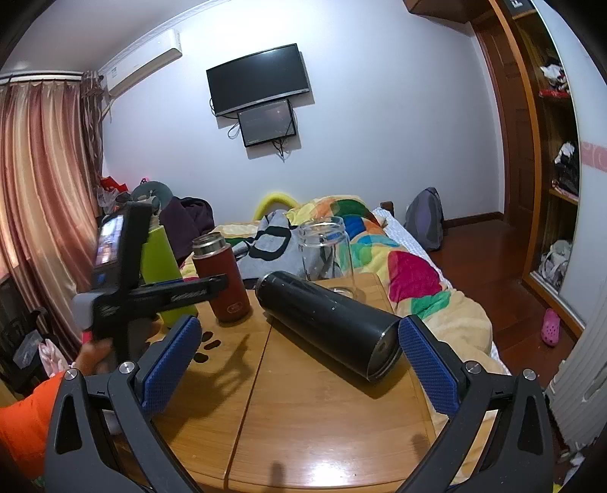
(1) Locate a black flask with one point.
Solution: (326, 322)
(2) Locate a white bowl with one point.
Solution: This photo doesn't show any white bowl.
